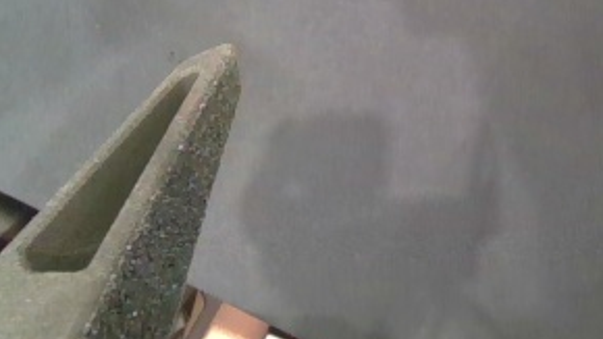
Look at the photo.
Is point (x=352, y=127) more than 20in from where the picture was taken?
No
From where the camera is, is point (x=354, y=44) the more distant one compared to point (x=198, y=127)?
Yes
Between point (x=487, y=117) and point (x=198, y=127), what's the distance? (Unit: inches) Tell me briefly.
10.5in or so.
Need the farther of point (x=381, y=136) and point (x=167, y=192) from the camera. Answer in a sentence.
It would be point (x=381, y=136).
